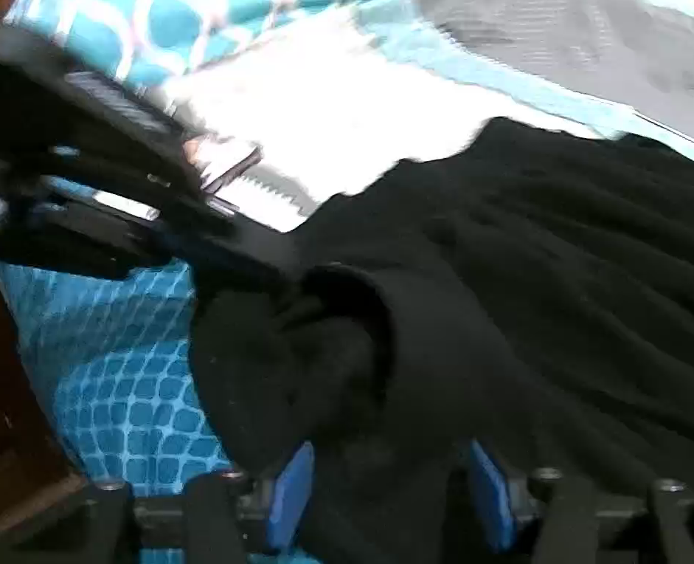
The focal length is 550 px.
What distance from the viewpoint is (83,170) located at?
0.16 metres

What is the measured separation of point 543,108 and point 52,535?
0.46m

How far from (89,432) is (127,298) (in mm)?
66

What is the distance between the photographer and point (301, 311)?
20.2 cm

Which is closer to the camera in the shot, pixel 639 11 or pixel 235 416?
pixel 235 416

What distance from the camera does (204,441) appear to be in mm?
190

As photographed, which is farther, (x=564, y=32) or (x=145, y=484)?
(x=564, y=32)

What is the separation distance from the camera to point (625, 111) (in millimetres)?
424

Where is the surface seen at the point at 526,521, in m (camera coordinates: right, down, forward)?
(0.031, 0.041, 0.085)

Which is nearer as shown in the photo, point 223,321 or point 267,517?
point 267,517

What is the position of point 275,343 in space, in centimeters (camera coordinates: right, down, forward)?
(-2.6, 2.2, 19.8)

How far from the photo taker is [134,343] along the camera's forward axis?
0.760 feet

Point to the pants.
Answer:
(619,288)

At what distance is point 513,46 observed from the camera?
21.01 inches

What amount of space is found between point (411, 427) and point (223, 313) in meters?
0.09

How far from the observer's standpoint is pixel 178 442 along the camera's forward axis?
19.3 cm

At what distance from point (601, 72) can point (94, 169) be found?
498mm

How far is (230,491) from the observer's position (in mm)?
90
